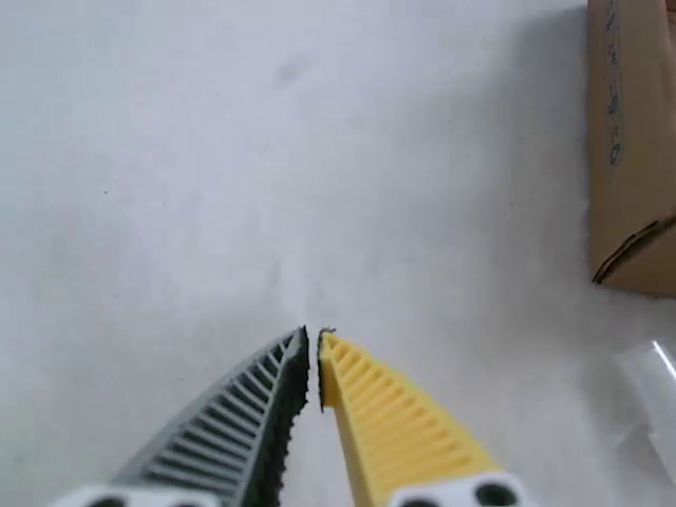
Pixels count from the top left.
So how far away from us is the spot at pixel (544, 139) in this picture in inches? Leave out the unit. 8.1
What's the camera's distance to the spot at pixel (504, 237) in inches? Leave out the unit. 7.3
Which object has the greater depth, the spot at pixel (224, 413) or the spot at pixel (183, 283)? spot at pixel (183, 283)
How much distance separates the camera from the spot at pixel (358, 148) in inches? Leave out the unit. 8.2
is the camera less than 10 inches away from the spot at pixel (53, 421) yes
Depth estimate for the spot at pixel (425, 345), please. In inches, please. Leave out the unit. 6.6
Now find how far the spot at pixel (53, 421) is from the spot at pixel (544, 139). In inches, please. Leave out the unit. 8.5
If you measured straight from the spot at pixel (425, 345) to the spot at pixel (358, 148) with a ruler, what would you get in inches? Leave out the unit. 3.5
